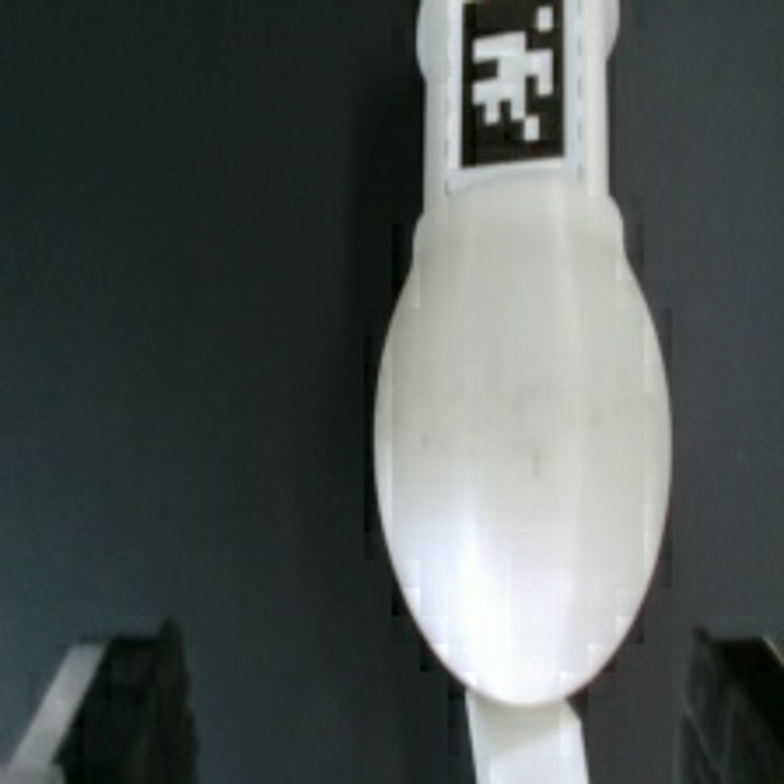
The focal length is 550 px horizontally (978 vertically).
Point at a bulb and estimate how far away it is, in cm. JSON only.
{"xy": [526, 421], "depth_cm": 9.3}
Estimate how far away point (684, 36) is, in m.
0.154
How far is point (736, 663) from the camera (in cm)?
7.4
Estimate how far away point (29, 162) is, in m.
0.146
